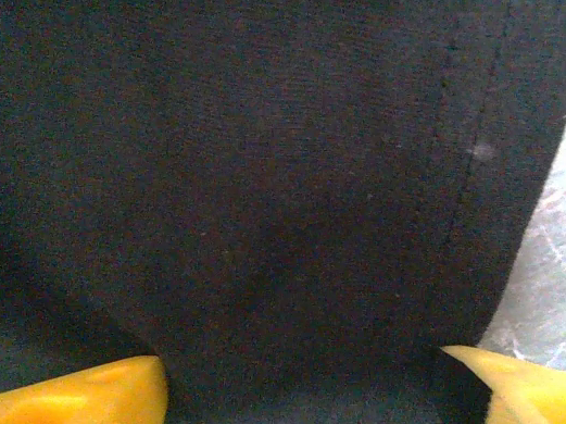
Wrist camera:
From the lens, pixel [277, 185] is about 8 cm away.
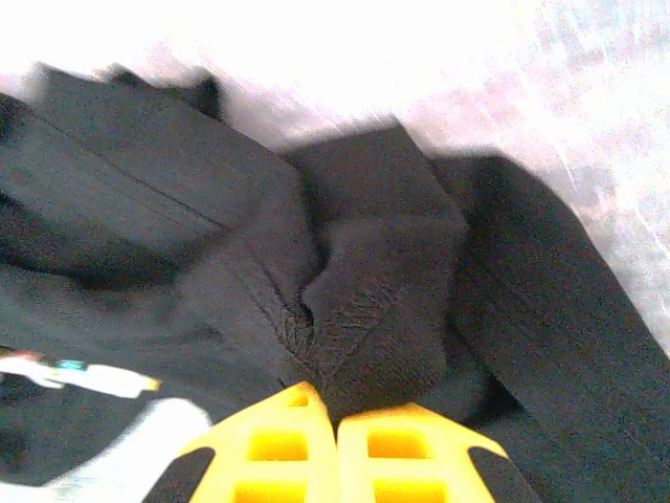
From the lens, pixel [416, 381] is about 9 cm away.
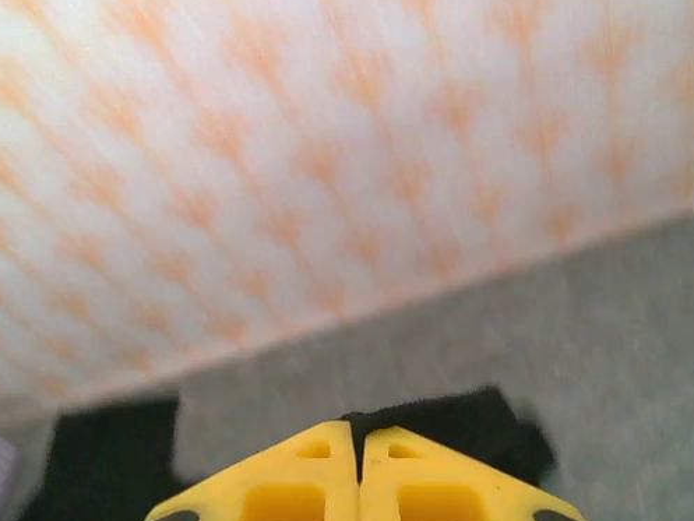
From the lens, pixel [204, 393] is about 70 cm away.
